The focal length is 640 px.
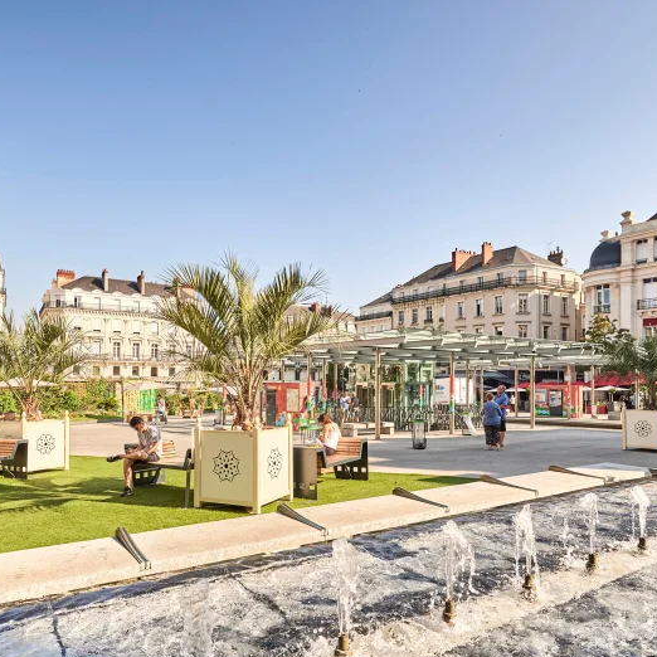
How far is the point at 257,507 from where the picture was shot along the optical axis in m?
7.95

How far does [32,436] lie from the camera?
11331 mm

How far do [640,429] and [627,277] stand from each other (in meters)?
39.6

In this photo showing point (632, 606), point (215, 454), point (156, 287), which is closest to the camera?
point (632, 606)

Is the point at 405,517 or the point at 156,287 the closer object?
the point at 405,517

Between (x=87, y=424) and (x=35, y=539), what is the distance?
2177cm

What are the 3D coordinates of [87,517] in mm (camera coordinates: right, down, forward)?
(-2915, 2291, 7609)

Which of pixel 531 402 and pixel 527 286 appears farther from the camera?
pixel 527 286

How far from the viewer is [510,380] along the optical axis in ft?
143

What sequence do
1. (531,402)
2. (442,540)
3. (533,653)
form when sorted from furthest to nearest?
(531,402), (442,540), (533,653)

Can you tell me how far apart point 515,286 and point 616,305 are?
29.3 feet

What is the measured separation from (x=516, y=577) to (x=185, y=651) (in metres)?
3.18

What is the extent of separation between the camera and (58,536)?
21.9 ft

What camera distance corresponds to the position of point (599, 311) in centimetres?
5315

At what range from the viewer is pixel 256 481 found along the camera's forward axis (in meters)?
8.00

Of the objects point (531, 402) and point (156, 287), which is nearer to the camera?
point (531, 402)

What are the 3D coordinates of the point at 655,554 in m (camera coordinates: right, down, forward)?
(3.36, 2.33, 6.68)

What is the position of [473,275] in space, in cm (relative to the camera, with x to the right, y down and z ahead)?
(1410, -519, 6243)

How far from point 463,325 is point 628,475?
51.9 meters

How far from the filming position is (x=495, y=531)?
7.47m

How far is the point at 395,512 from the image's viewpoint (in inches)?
308

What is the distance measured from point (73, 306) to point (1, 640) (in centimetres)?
6953

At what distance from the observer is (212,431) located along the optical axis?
8.44 m
